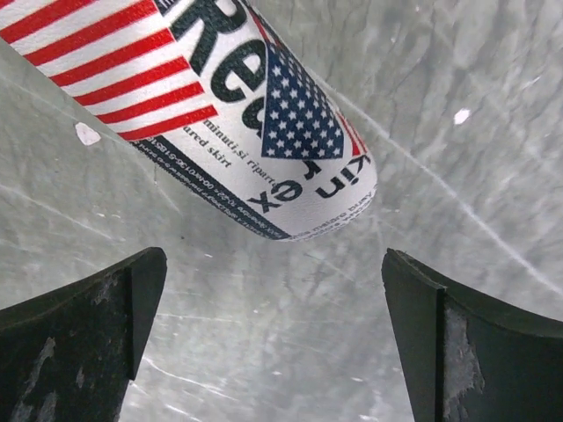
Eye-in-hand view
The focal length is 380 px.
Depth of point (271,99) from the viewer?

The depth is 115 mm.

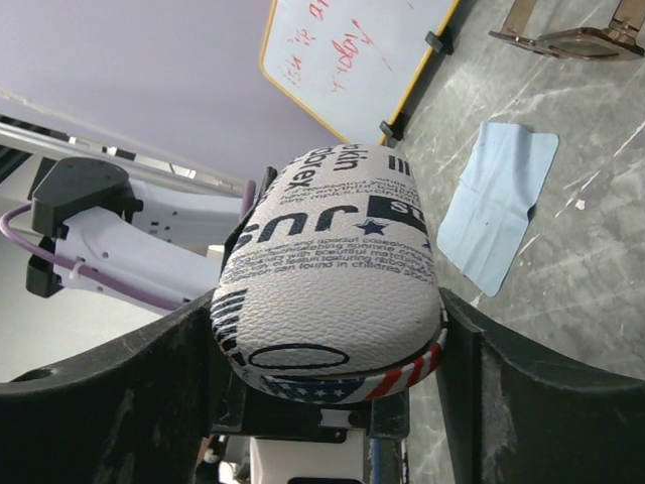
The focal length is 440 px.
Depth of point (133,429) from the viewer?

The depth is 78 mm.

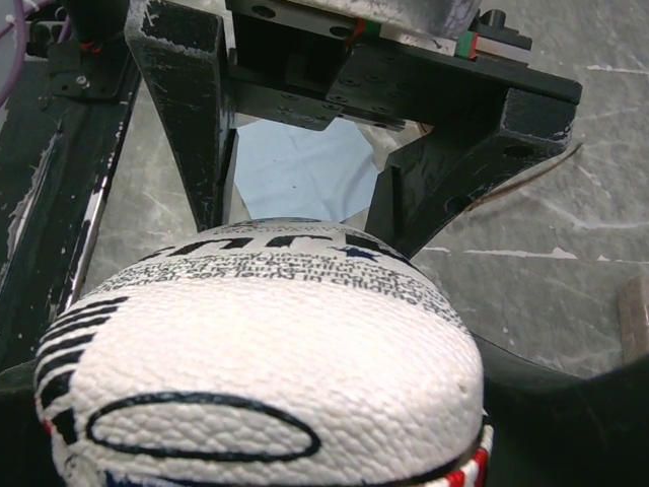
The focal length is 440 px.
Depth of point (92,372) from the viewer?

The depth is 51 mm.

